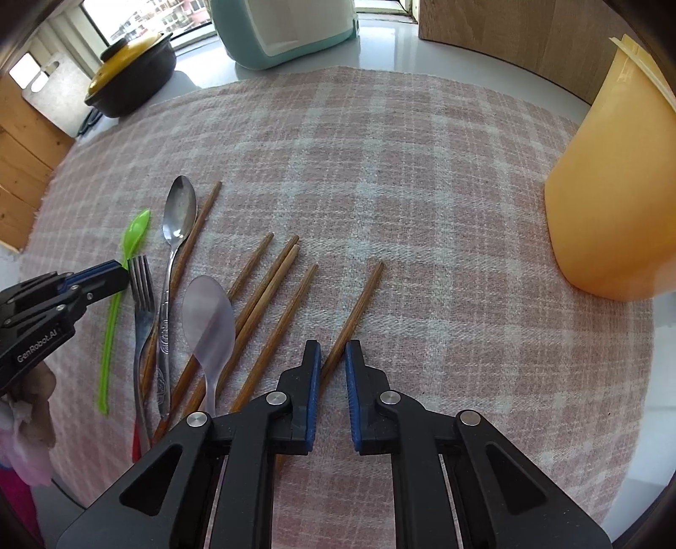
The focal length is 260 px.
### How far is the steel spoon at (180, 211) from where the picture was taken? (in cm)
15.5 cm.

### Depth to the spot at pixel (532, 169), please. (in cm)
14.0 cm.

### How far is the spot at pixel (368, 207) from the steel spoon at (180, 211)? (in cm)
12.8 cm.

### Answer this for the image: the outermost chopstick at (359, 306) closer to the camera than the spot at pixel (263, 82)?
Yep.

